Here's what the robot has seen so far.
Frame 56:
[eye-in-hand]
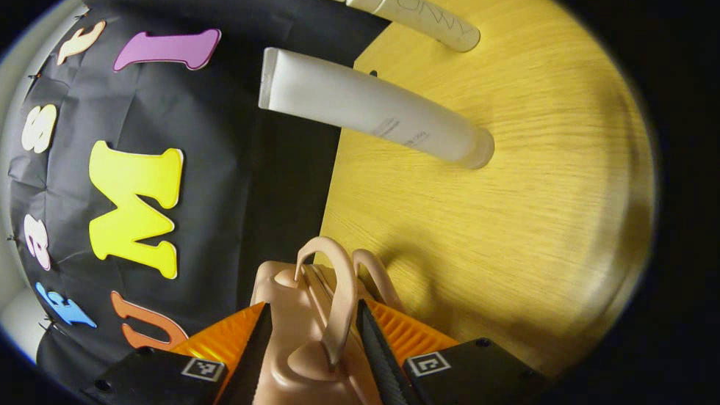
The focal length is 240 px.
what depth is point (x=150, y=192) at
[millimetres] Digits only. 337
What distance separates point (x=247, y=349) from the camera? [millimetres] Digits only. 74
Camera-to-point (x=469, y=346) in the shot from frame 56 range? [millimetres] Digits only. 73
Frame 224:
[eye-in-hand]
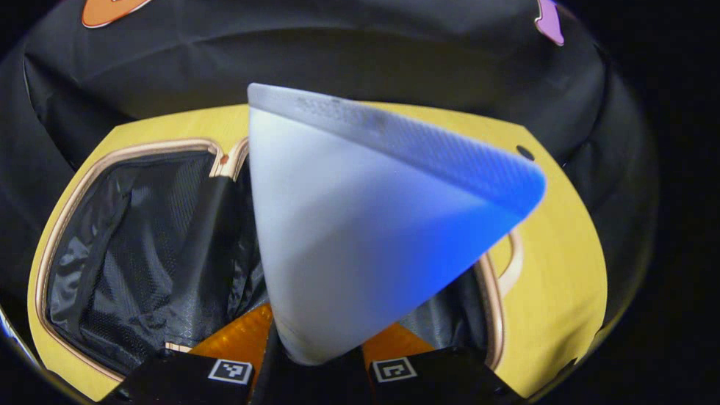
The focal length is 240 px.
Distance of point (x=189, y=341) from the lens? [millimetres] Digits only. 84
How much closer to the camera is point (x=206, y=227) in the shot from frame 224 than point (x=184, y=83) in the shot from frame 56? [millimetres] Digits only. 182
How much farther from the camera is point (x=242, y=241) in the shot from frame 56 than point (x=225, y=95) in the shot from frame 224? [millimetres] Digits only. 100
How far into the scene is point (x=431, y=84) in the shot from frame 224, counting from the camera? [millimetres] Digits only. 376
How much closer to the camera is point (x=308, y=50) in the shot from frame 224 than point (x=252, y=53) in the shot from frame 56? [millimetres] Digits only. 79
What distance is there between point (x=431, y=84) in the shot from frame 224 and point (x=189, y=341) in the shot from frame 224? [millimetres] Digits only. 510
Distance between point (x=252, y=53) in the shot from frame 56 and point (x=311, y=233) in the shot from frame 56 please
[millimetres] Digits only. 476
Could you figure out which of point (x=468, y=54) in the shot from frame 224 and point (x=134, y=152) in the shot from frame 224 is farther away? point (x=468, y=54) in the shot from frame 224
